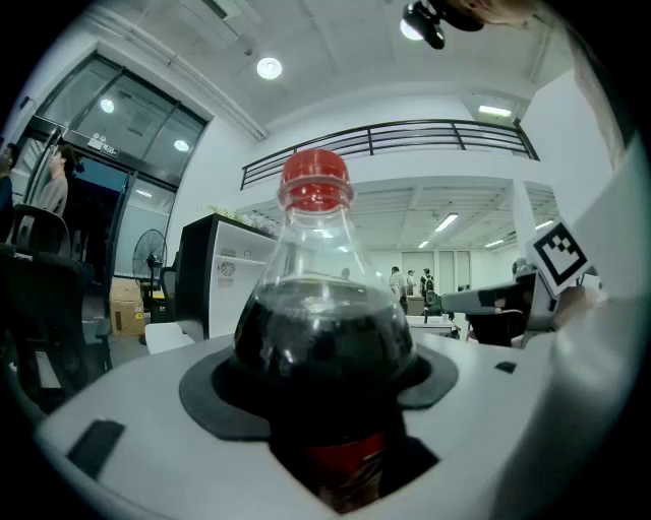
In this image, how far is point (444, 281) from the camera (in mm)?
6035

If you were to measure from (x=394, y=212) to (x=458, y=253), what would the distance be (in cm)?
547.2

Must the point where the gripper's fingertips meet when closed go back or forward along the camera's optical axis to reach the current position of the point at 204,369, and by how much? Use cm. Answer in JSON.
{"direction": "back", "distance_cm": 4.8}

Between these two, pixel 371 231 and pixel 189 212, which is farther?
pixel 371 231

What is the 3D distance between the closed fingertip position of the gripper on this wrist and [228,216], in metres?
0.61

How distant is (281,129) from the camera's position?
3.23 metres

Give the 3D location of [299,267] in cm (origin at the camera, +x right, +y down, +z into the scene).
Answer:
(-1.6, 0.7, 9.6)

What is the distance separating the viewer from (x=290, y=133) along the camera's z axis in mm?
3057

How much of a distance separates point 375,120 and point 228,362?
3.64 m

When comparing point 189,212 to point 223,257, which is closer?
point 223,257

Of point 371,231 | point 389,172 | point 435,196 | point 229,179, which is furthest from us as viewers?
point 371,231

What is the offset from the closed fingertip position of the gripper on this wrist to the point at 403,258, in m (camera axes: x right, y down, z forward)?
(3.447, 0.017, 6.176)

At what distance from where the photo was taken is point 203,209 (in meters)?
0.51

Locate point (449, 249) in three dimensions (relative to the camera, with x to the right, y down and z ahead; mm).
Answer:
(5859, -356, 6052)

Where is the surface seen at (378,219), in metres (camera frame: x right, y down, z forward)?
(1.435, -0.980, 3.856)

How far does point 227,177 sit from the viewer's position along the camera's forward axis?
2.89 m

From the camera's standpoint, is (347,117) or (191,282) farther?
(347,117)

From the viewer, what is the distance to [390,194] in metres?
2.71

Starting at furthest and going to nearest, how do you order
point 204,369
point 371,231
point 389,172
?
1. point 371,231
2. point 389,172
3. point 204,369

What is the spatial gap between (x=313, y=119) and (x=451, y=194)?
3427 millimetres

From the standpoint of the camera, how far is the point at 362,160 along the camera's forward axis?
208.7 centimetres

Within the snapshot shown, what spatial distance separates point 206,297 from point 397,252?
21.956 ft

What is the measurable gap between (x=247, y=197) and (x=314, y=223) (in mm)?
3593

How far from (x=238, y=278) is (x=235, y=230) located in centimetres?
33.0

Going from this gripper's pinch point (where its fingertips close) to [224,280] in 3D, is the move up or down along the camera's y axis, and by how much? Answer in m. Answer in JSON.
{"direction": "down", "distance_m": 0.067}

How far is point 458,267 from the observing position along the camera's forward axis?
19.353ft

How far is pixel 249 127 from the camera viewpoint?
3.02 meters
